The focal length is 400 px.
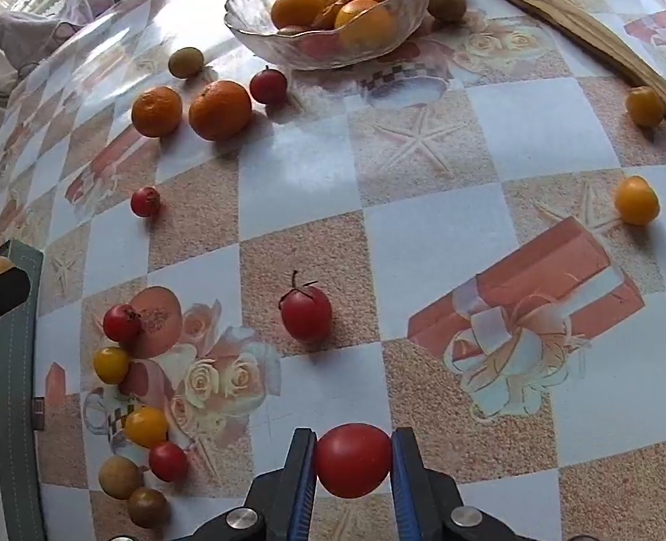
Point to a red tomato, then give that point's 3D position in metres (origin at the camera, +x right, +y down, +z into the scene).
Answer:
(352, 460), at (0.005, 0.049, 0.097)

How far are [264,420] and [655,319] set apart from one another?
0.18 metres

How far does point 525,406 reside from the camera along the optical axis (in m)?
0.14

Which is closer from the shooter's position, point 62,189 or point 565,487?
point 565,487

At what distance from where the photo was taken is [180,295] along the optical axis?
0.21 m

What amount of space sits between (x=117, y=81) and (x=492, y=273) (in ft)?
1.24

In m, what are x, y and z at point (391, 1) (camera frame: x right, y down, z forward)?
(0.027, -0.138, 0.170)

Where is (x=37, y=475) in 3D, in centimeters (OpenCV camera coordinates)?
(-22.7, 14.0, 21.3)

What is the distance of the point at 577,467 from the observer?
0.12m

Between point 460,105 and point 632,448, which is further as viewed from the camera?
point 460,105

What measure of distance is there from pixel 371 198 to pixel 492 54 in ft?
0.39

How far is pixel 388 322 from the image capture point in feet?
0.55

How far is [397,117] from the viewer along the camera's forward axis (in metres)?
0.20

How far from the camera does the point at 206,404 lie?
184 mm

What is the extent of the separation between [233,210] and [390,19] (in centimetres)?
13.4

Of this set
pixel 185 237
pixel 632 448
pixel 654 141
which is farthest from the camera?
pixel 185 237

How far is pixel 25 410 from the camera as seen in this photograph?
0.732ft

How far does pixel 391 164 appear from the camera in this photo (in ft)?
0.64
